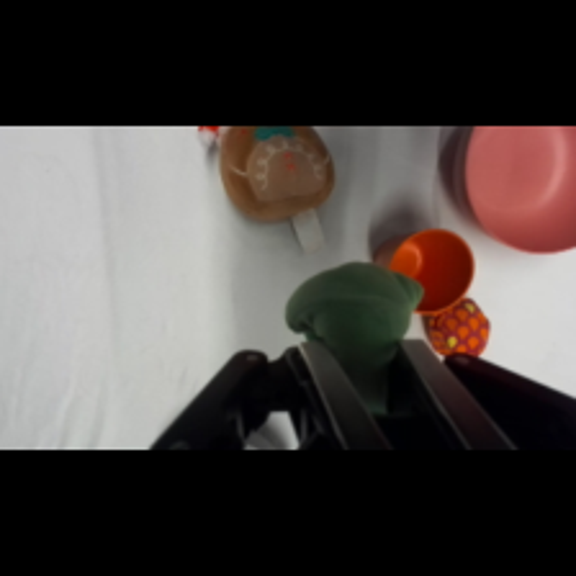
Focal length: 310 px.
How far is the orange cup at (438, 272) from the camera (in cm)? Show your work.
True size ≈ 8.4 cm
Edge pixels: (415, 234), (457, 302)
Size in the image = √((457 - 415)² + (302 - 234)²) = 80 px
Depth = focal length · true size / size in the image = 310 · 8.4 / 80 = 32.5 cm
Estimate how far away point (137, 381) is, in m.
0.383
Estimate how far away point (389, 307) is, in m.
0.127
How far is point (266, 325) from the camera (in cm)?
37.2
